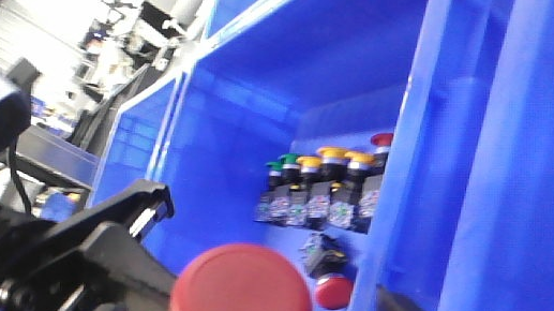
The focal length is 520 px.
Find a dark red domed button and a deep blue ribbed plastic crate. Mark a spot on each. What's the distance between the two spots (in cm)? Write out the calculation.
Dark red domed button: pixel (239, 307), depth ≈ 14.0 cm
Deep blue ribbed plastic crate: pixel (455, 49), depth ≈ 22.8 cm
Gap in the image plane ≈ 13.0 cm
Depth gap = 22.8 - 14.0 = 8.8 cm
Straight-line distance = sqrt(gap in the image plane^2 + depth gap^2) = sqrt(13.0^2 + 8.8^2) = 15.7 cm
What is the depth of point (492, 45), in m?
0.233
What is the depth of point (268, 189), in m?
0.637
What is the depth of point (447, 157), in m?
0.224
